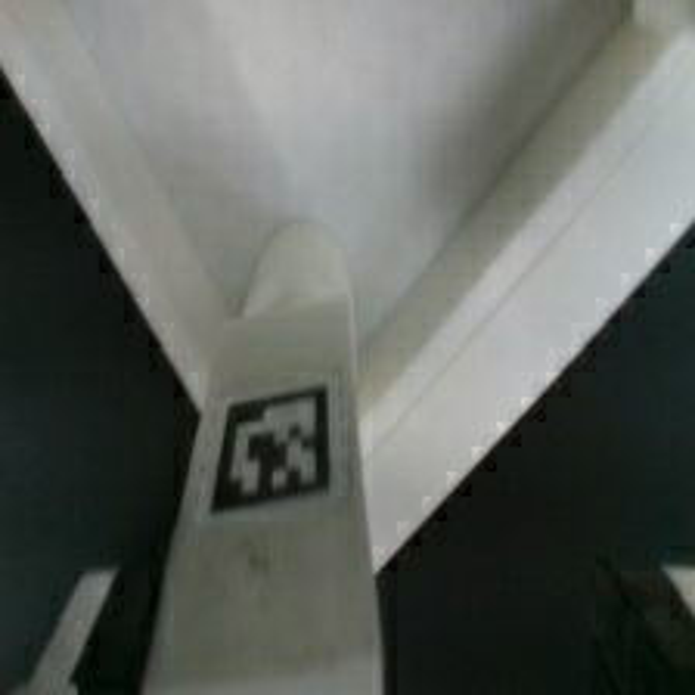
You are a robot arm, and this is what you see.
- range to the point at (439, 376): 13.6cm
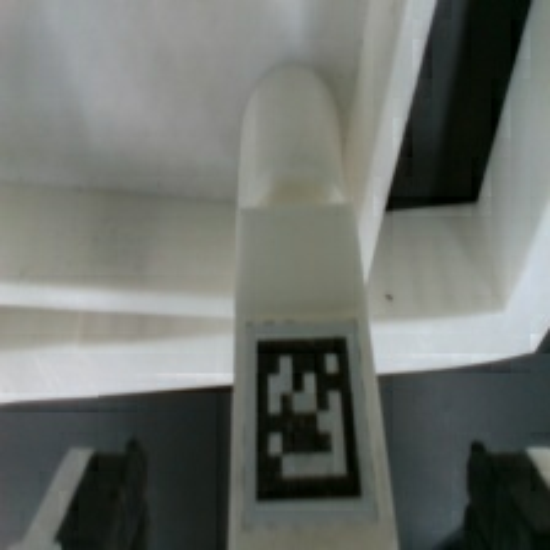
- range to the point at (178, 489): 27.5cm
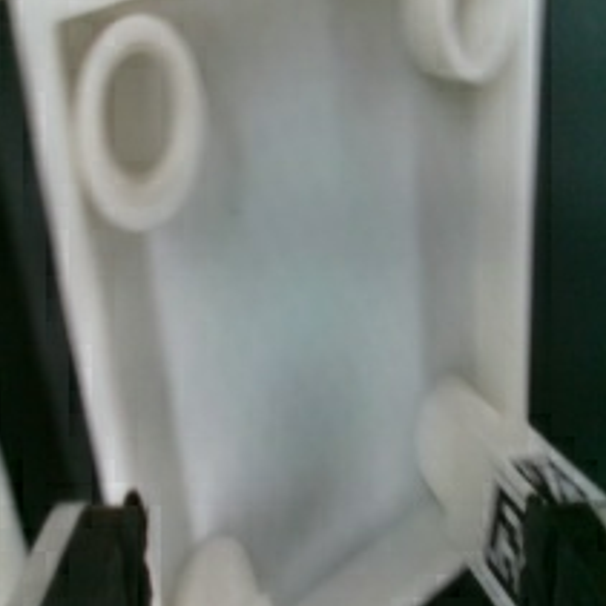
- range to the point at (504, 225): 21.1cm
